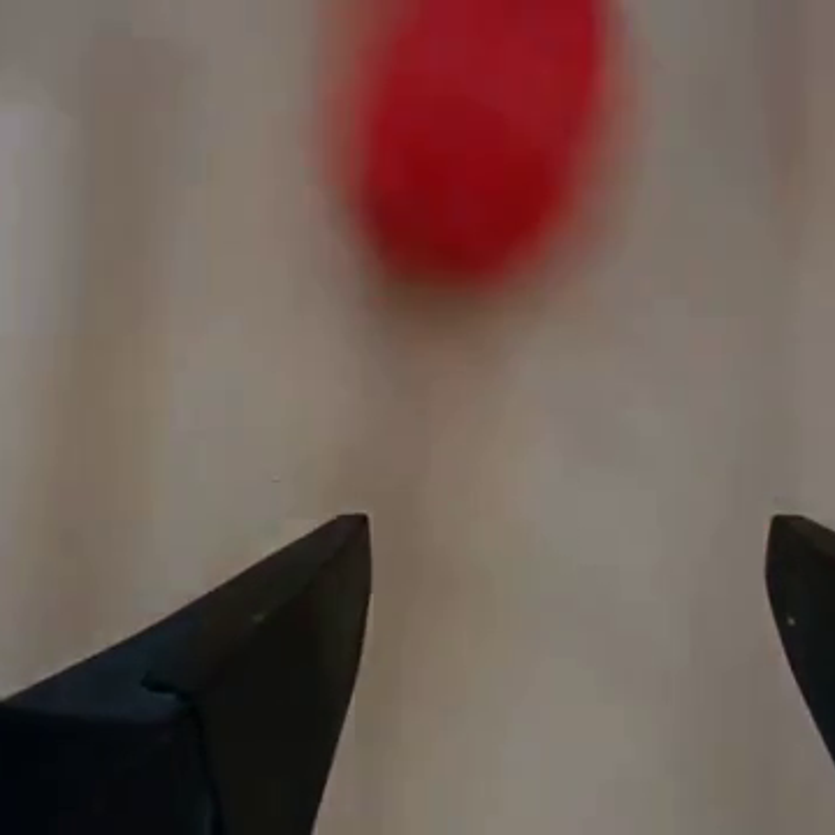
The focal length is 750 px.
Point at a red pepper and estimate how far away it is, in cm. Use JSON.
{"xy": [467, 128], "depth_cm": 16.7}
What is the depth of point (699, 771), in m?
0.227
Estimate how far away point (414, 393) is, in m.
0.223
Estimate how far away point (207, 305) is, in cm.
21.5
